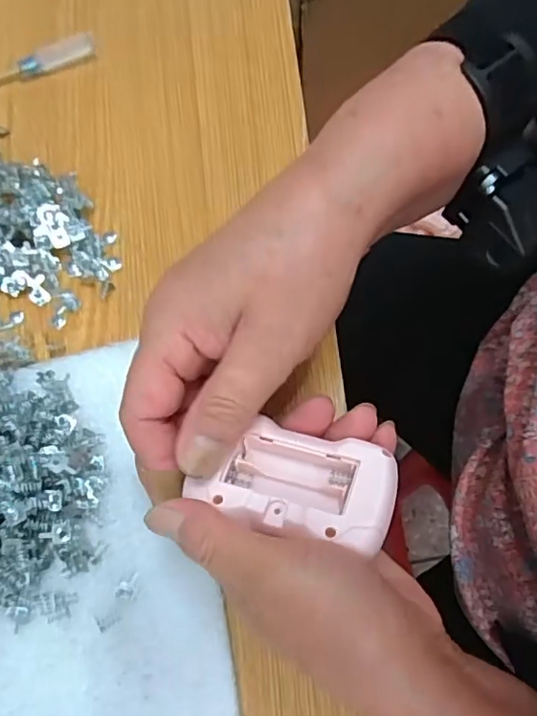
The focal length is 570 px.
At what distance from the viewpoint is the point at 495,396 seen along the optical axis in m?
0.373

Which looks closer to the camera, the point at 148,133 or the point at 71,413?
the point at 71,413

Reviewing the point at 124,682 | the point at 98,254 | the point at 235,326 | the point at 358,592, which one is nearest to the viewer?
the point at 358,592

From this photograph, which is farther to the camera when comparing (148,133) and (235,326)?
(148,133)

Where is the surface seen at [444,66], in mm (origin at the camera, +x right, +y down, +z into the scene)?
(73, -113, 264)

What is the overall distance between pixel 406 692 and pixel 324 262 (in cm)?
15.9

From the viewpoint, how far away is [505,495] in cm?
33.0

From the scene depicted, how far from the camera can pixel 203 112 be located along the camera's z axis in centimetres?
40.8

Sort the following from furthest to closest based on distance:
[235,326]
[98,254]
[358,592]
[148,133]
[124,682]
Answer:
[148,133] → [98,254] → [124,682] → [235,326] → [358,592]

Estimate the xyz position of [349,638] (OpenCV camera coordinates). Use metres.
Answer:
(0.028, 0.098, 0.181)

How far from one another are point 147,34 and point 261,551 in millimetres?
370

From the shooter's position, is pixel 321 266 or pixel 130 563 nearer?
pixel 321 266

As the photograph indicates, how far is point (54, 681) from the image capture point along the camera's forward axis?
0.834 ft

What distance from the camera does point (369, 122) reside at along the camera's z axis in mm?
246

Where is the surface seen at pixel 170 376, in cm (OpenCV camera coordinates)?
(-3.8, 1.1, 23.3)

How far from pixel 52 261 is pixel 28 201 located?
0.042 metres

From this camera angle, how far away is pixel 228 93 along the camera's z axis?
16.26 inches

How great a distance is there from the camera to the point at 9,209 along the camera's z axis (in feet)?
1.208

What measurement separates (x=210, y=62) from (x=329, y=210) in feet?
0.780

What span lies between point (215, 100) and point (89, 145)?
0.084m

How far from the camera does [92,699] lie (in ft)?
0.817

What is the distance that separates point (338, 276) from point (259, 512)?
0.096 metres

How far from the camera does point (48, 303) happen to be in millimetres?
353
